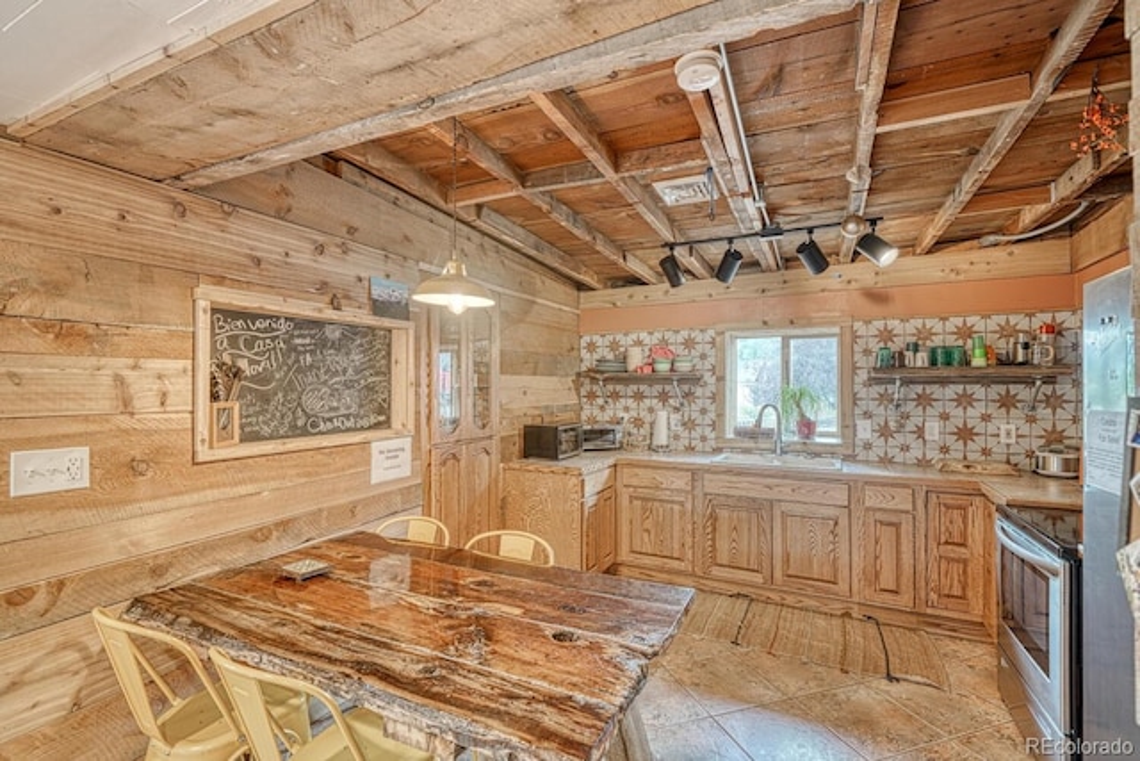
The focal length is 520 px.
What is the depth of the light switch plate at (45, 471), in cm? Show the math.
Endpoints: (9, 474), (91, 468)
Actual span ≈ 24.7 cm
Apparent span = √((91 − 9)² + (474 − 468)²) = 82 px
Distance from the camera = focal length × actual span ÷ apparent span = 520 × 24.7 ÷ 82 = 156.6 cm
